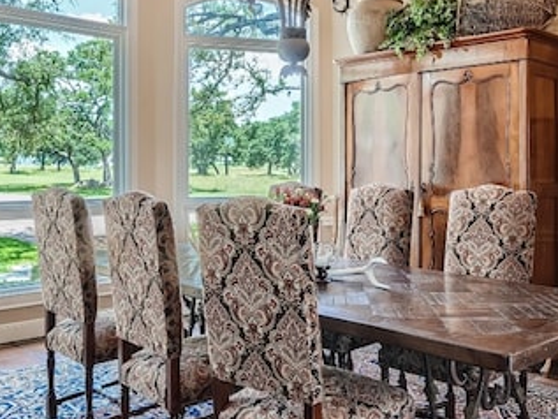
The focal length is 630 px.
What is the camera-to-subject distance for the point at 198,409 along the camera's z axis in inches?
133

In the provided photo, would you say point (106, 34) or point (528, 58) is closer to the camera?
point (528, 58)

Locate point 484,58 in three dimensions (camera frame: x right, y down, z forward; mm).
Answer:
(1328, -970, 3950)

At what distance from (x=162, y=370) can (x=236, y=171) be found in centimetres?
327

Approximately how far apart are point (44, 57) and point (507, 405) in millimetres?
3957

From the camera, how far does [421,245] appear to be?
14.3ft

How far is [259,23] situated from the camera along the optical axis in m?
5.62

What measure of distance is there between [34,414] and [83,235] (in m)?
1.11

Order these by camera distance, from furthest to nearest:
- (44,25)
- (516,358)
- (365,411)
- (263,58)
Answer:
(263,58) → (44,25) → (365,411) → (516,358)

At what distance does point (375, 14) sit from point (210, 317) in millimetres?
3259

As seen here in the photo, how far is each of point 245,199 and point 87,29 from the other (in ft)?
11.8

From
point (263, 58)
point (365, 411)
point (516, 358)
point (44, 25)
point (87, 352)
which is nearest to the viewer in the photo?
point (516, 358)

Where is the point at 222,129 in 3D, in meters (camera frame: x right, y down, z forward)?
(-0.48, -0.70, 5.53)

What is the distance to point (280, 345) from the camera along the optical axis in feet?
6.25

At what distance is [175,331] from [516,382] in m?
1.30

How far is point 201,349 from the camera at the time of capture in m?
2.70

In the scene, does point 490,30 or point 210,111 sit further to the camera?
point 210,111

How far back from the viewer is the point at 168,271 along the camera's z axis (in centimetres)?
236

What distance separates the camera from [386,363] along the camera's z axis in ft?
9.53

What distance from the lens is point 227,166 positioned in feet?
18.2

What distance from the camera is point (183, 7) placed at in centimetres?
534

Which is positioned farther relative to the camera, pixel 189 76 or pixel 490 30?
pixel 189 76

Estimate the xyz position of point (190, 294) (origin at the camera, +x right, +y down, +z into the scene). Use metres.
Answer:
(-0.36, 0.35, 2.69)
